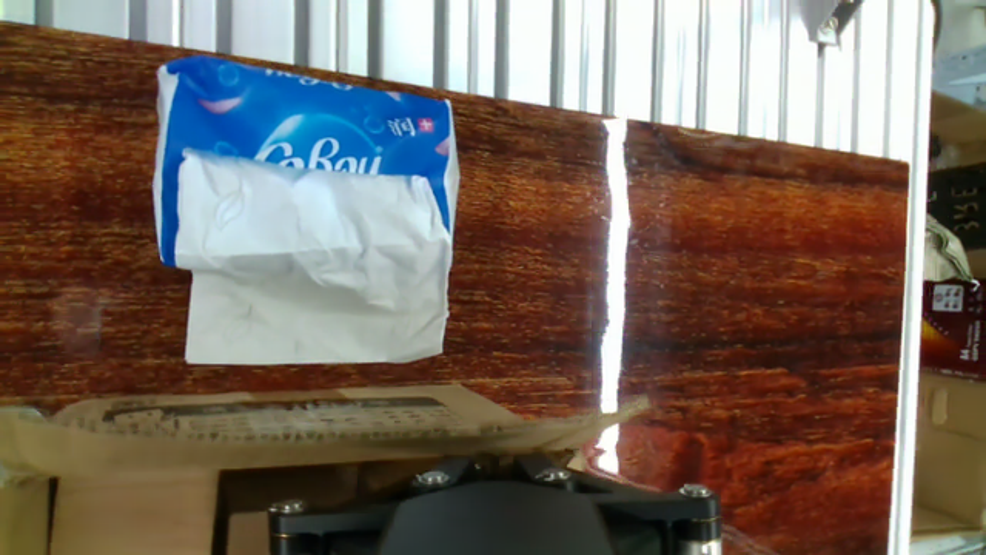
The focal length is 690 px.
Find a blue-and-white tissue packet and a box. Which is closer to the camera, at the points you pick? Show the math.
Blue-and-white tissue packet: at (305, 171), depth ≈ 33.6 cm
Box: at (196, 492), depth ≈ 30.5 cm
Comparison: 30.5 < 33.6
Closer to the camera: box
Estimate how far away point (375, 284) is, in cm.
36.6
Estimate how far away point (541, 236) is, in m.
0.452
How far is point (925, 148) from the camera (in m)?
0.614
